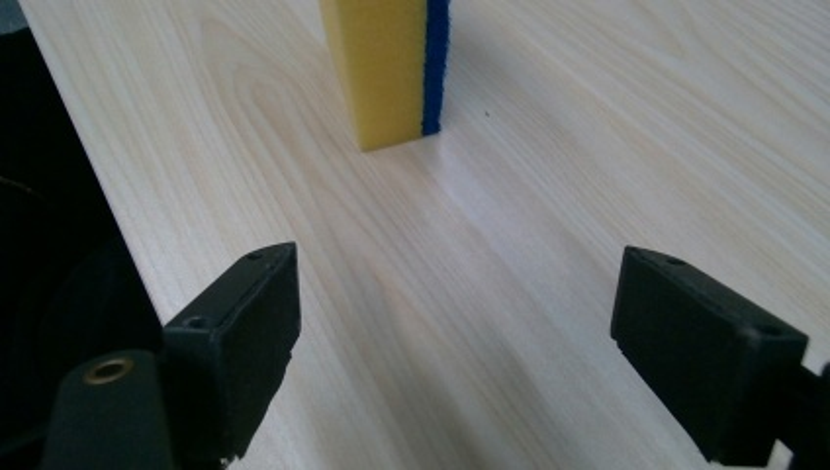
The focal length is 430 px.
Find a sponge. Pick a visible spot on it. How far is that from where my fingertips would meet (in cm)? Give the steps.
Where the fingertips would meet: pixel (447, 267), depth ≈ 11.2 cm
Sponge: pixel (388, 34), depth ≈ 12.3 cm
Forward = object depth - fingertip depth = 12.3 - 11.2 = 1.1 cm
Right of the fingertips ≈ -1.6 cm
Down from the fingertips ≈ -6.7 cm
Distance = √(forward² + right² + down²) = √(1.1² + (-1.6)² + (-6.7)²) = 7.0 cm
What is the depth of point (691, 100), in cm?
17.7
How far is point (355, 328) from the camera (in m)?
0.139
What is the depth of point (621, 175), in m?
0.162
